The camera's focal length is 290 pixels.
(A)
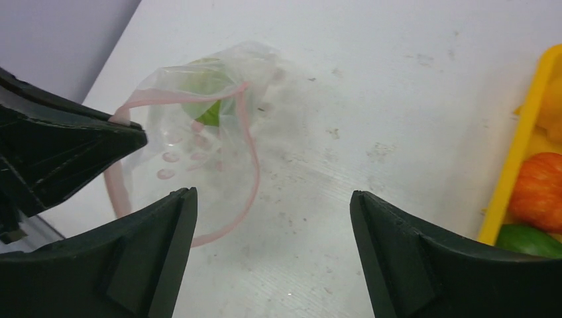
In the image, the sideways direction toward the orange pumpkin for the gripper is right.
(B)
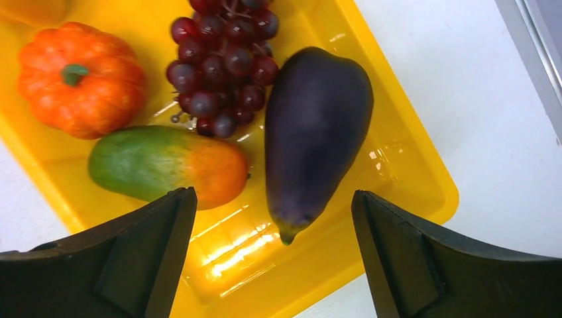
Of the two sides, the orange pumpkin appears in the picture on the left.
